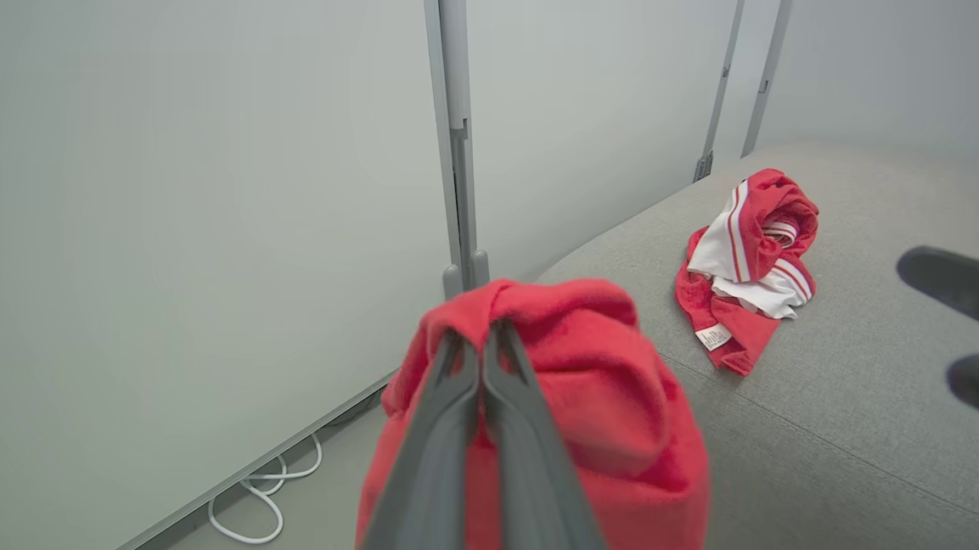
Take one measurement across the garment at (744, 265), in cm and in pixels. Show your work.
Real size ≈ 12.6 cm
Opposite edges: (701, 229), (794, 307)
Size in pixels = sqrt((794 - 701)^2 + (307 - 229)^2) = 121 px
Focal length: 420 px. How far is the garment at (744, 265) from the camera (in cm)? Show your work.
Depth = focal length * real size / size in pixels = 420 * 12.6 / 121 = 43.7 cm
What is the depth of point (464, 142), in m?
0.72
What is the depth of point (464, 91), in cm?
67.9
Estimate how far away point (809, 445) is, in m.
0.35
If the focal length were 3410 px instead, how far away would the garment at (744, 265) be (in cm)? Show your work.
Depth = focal length * real size / size in pixels = 3410 * 12.6 / 121 = 355.1 cm
